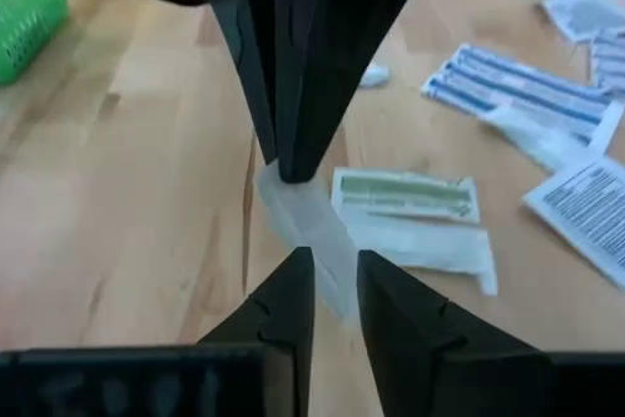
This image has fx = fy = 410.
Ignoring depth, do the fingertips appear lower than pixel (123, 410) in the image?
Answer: No
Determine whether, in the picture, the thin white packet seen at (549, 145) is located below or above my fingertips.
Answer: Above
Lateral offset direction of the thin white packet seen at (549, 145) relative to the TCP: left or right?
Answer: Right
